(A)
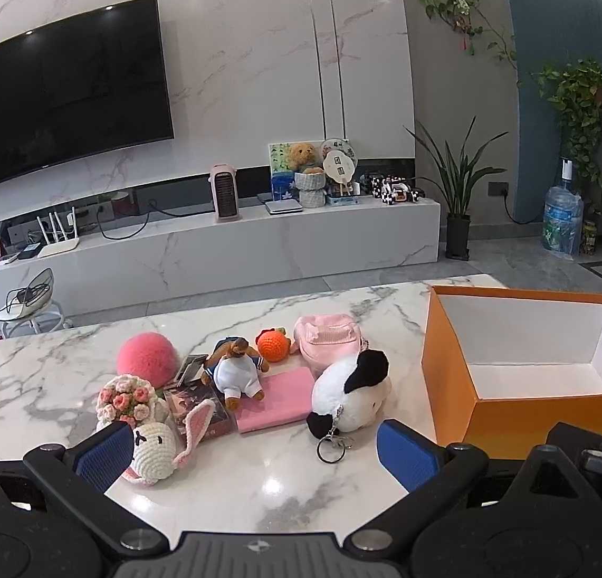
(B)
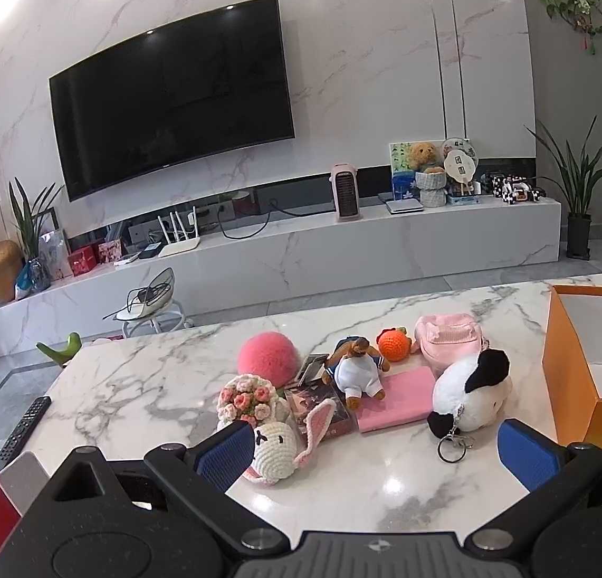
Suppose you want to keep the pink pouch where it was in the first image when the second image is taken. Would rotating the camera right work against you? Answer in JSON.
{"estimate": "no"}

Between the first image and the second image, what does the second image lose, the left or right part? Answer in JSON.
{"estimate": "right"}

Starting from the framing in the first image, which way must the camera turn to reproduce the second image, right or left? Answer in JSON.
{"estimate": "left"}

